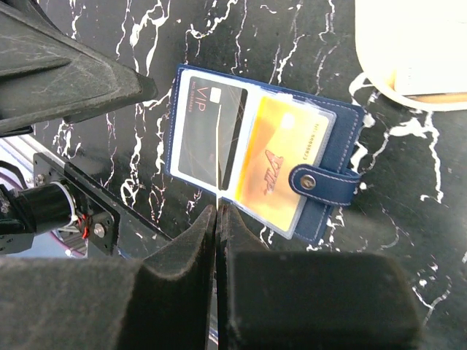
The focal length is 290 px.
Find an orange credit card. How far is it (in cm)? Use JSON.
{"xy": [289, 136], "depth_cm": 19.5}
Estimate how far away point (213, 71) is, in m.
0.23
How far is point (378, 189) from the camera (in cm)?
18.8
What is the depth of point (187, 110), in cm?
24.3
